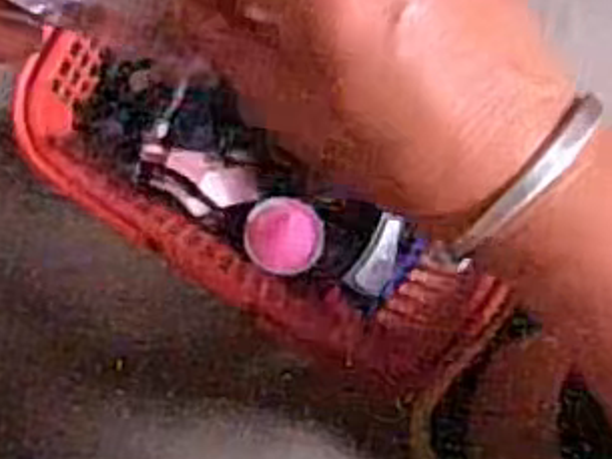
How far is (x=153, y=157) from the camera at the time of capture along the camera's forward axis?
2.323ft

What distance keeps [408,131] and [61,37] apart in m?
0.393

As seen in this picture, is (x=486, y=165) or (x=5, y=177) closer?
(x=486, y=165)

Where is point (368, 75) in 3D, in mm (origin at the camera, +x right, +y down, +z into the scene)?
(15, -38, 283)

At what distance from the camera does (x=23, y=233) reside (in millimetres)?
742

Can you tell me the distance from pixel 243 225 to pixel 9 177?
0.149 m

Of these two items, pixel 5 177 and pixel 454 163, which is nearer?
pixel 454 163

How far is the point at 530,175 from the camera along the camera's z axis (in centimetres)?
28.7

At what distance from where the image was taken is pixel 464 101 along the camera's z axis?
0.941 feet

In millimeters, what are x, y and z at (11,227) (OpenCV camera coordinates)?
(-184, -1, 739)

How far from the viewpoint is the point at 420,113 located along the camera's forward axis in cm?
28.5

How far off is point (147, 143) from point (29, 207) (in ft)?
0.311

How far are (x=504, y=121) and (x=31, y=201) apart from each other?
0.505m

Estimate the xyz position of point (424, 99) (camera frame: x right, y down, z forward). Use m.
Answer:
(0.029, -0.032, 0.284)

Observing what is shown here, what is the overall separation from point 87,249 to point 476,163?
1.648ft

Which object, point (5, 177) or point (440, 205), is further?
point (5, 177)

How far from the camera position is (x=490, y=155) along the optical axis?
286 mm

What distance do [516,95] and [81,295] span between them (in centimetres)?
50.8

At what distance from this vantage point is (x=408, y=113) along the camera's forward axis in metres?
0.285

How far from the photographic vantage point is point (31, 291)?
0.746 metres

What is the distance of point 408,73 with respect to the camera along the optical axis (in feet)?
0.927
